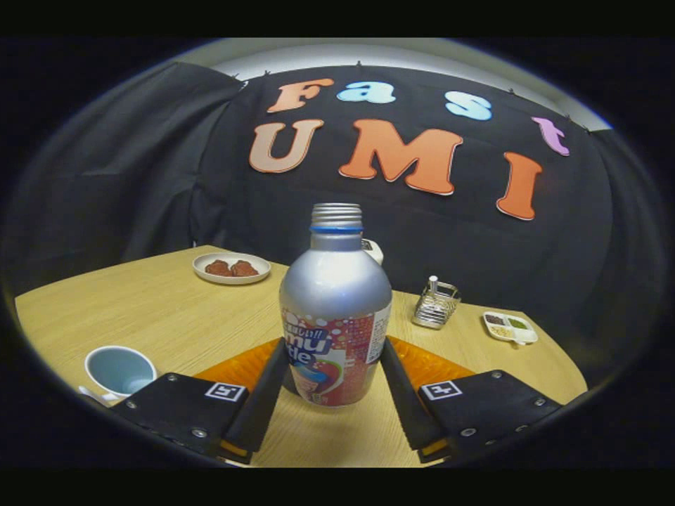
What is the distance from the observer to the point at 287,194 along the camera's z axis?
771mm

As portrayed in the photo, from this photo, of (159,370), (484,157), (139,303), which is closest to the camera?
(159,370)

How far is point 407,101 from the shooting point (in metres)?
0.58

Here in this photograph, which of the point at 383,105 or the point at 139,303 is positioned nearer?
the point at 139,303

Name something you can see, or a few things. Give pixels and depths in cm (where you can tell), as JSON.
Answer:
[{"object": "wooden counter", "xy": [153, 316], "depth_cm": 27.3}, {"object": "cup", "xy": [119, 371]}, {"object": "uncapped silver aluminium bottle", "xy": [335, 309], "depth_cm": 10.6}, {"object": "orange coaster", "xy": [427, 365], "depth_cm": 10.1}]

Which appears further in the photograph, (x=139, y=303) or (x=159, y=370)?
(x=139, y=303)

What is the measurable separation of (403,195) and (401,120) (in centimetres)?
31.1

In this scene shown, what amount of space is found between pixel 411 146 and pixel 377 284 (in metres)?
0.69

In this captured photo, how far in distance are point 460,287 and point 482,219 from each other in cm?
26.7

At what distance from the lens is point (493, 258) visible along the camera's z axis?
0.62 metres

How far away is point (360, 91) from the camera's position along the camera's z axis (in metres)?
0.62

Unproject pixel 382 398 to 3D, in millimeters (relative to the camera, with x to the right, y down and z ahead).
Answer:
(59, 209, 222)

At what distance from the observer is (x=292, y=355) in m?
0.12

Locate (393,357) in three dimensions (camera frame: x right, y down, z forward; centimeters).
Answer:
(3.3, 7.0, 11.7)

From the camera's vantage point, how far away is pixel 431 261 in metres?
0.68

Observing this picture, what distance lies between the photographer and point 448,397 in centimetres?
6.2

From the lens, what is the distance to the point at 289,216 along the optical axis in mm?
786

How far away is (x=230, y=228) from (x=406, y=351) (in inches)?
36.20
